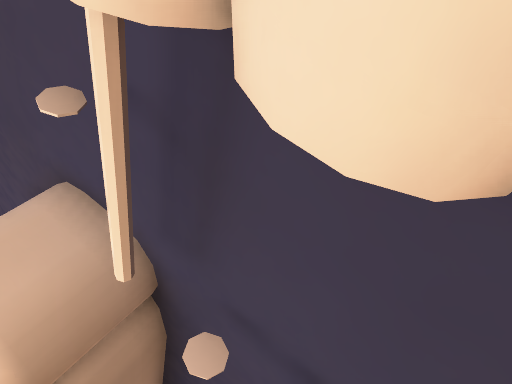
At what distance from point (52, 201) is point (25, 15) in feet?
0.636

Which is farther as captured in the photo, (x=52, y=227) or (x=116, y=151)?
(x=52, y=227)

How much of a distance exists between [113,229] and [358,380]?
221 mm

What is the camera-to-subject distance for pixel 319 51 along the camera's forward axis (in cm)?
7.1

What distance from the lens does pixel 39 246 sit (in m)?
0.406

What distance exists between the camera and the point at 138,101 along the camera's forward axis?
304mm

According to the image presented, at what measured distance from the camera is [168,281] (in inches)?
17.72

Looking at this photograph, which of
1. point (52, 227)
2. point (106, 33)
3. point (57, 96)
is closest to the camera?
point (106, 33)

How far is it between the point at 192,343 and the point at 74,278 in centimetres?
14.1

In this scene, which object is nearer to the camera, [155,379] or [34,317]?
[34,317]

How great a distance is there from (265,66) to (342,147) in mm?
23

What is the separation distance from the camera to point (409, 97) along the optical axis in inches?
2.65

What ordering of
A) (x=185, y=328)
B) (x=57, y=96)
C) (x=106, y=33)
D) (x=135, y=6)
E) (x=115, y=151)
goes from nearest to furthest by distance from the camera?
(x=135, y=6) < (x=106, y=33) < (x=115, y=151) < (x=57, y=96) < (x=185, y=328)

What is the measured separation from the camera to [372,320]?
27.5 centimetres

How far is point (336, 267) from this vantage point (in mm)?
269

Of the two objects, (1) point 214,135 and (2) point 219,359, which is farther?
(2) point 219,359

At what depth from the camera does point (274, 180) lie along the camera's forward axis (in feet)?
0.854

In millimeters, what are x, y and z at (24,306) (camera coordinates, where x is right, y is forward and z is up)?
(-208, 370, -103)

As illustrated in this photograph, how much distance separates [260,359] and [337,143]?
37.6cm

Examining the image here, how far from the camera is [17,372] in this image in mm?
357

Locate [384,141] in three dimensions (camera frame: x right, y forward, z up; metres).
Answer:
(0.024, 0.077, 0.009)

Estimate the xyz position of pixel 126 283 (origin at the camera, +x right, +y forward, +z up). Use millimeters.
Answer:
(-135, 430, -95)

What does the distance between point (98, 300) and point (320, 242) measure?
255mm
